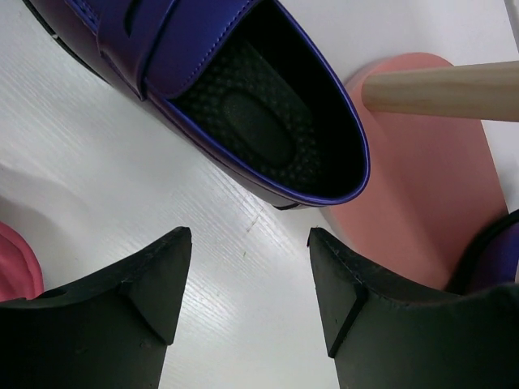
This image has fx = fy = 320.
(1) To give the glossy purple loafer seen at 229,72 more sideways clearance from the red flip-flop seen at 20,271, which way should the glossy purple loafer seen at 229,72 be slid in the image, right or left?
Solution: right
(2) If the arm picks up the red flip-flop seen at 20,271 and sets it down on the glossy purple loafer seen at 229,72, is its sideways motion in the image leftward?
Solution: no
